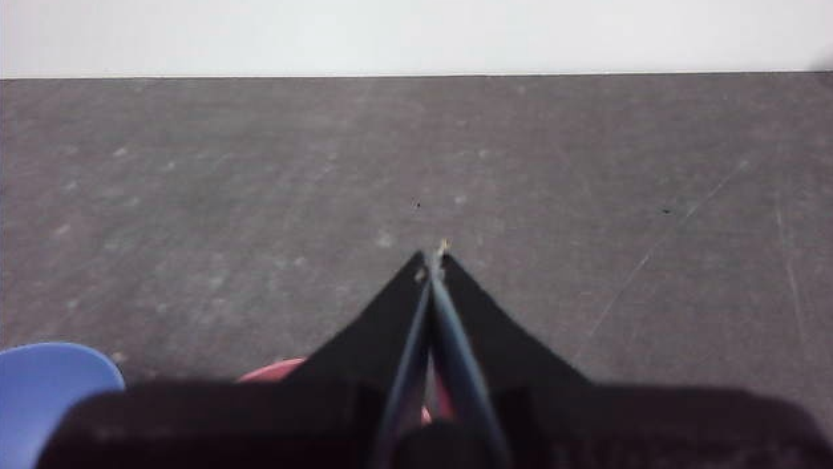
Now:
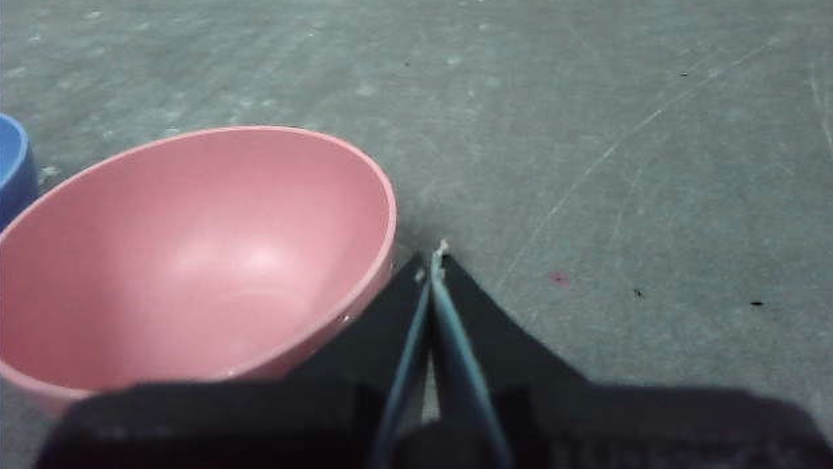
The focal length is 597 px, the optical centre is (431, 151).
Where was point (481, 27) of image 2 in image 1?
[481, 153]
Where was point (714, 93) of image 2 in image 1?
[692, 234]
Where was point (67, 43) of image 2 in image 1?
[102, 191]
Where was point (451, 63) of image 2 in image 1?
[458, 201]
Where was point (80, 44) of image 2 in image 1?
[115, 192]
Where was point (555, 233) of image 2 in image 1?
hidden
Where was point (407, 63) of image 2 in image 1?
[418, 203]
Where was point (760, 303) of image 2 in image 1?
out of view
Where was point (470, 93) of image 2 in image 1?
[479, 240]
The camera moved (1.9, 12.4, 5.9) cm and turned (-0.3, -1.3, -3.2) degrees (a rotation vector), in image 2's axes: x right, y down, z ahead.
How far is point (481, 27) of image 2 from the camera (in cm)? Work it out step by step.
In image 1: (481, 153)
Lens distortion: small
Corrected for the turn = (481, 153) rotated by (0.3, 1.3, 3.2) degrees = (495, 153)
Parallax in y = 153 - 27 = 126 px
Pixels from centre = 153 - 151 = 2 px
Depth = (focal length * move down - pixels from centre * move ahead) / parallax = (597 * 12.4 - 2 * 5.9) / 126 = (7402.8 - 11.8) / 126 = 7391 / 126 = 58.7 cm
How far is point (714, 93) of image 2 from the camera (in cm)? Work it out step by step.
In image 1: (692, 234)
Lens distortion: small
Corrected for the turn = (692, 234) rotated by (0.3, 1.3, 3.2) degrees = (703, 247)
Parallax in y = 247 - 93 = 154 px
Pixels from centre = 247 - 151 = 96 px
Depth = (focal length * move down - pixels from centre * move ahead) / parallax = (597 * 12.4 - 96 * 5.9) / 154 = (7402.8 - 566.4) / 154 = 6836.4 / 154 = 44.4 cm
